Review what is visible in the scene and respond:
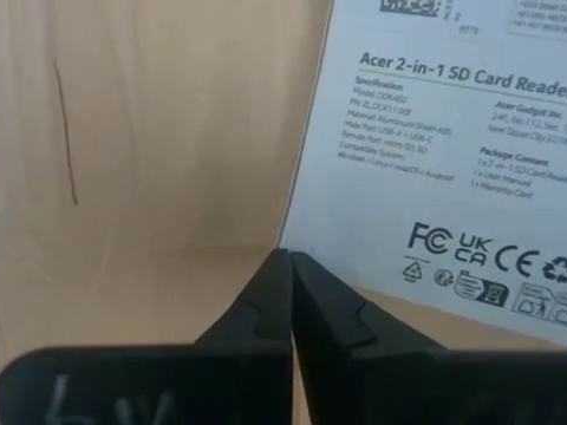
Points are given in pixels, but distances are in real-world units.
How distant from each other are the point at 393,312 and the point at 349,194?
1.36 inches

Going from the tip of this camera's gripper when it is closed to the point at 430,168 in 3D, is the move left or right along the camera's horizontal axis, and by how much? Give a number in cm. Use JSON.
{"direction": "right", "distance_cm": 3.4}

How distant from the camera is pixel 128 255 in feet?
0.344

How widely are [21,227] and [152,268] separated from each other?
0.036m

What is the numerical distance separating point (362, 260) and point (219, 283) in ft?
0.138

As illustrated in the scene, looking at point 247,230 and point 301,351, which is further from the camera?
point 247,230

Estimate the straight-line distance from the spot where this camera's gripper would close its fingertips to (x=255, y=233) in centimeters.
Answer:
1.6

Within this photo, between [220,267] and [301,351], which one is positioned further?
[220,267]

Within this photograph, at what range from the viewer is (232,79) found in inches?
3.94

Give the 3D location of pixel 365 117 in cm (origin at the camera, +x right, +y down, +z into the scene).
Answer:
(2.0, -2.3, 9.6)

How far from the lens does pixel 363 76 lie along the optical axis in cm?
9.5

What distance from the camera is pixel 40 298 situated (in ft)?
0.331

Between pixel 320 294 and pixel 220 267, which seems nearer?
pixel 320 294

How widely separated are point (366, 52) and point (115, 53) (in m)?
0.062

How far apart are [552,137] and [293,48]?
65 mm

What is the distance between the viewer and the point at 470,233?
0.098 metres

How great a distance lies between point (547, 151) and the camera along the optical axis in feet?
0.306

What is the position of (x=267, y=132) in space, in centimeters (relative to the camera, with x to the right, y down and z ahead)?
(-0.5, -2.2, 10.6)

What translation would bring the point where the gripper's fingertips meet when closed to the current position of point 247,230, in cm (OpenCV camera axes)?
(-1.2, -1.3, 0.2)

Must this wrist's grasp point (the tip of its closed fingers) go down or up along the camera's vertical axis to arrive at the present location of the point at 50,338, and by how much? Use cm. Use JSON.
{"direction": "down", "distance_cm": 1.8}

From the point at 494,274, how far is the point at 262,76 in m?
0.077

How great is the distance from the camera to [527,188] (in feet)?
0.312

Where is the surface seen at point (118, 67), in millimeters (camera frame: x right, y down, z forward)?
(-41, -36, 93)

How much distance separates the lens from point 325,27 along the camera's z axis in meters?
0.102

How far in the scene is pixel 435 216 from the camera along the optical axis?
9.8cm
